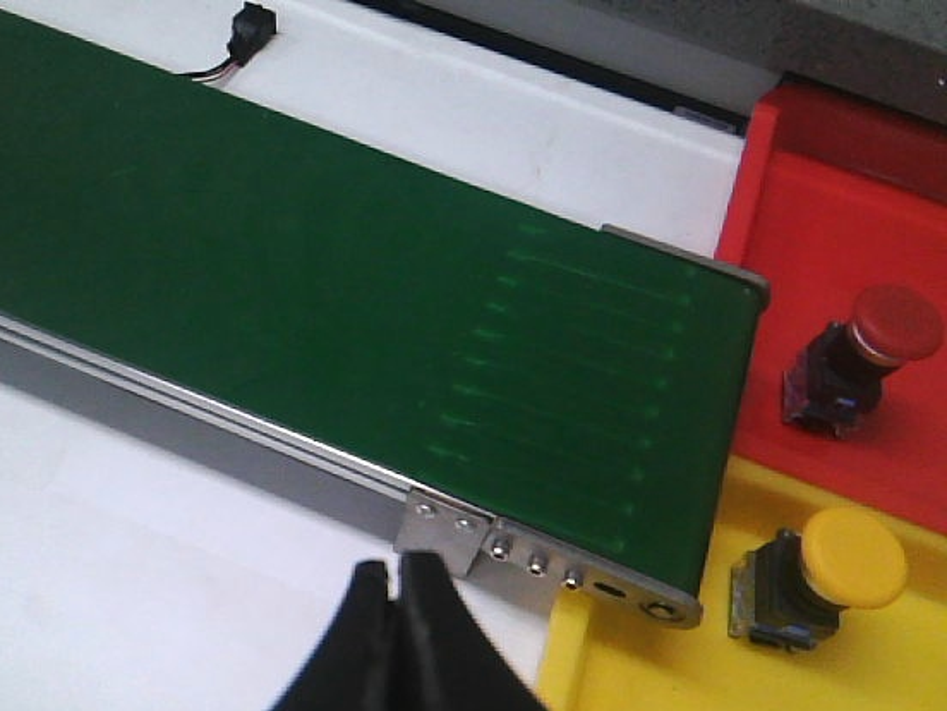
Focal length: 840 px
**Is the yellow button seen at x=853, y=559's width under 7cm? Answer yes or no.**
yes

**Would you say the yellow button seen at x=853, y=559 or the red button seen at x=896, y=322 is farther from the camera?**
Probably the red button.

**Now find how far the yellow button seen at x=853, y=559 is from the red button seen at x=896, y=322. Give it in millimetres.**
Just about 113mm.

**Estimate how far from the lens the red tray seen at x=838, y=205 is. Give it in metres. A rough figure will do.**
It's roughly 0.50m from the lens.

